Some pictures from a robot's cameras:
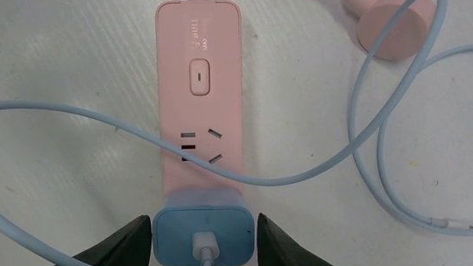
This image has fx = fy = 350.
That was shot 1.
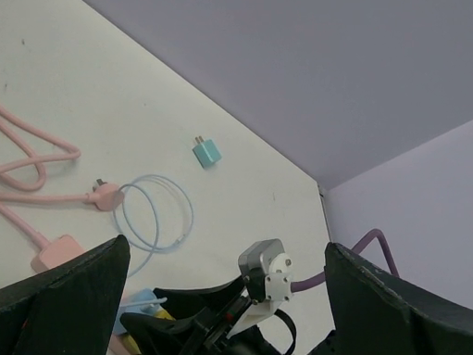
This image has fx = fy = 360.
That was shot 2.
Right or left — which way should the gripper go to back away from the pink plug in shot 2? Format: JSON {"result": "right"}
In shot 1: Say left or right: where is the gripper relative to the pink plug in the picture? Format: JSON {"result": "left"}
